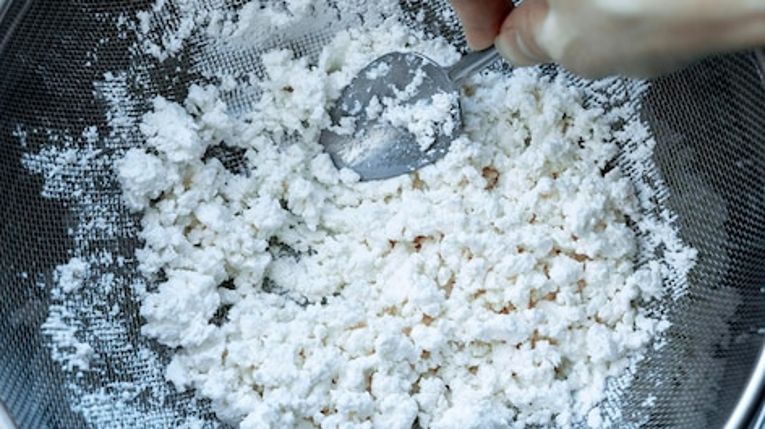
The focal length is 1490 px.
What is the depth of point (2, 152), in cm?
33.4
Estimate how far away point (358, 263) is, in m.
0.35
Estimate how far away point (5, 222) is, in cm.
33.0
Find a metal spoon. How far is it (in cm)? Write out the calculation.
Location: (399, 114)
Edge pixels: (333, 159), (495, 49)
Apparent size = √((495 - 333)² + (159 - 49)²) = 196 px
True size ≈ 4.9 cm
Depth = focal length · true size / apparent size = 1490 · 4.9 / 196 = 37.3 cm
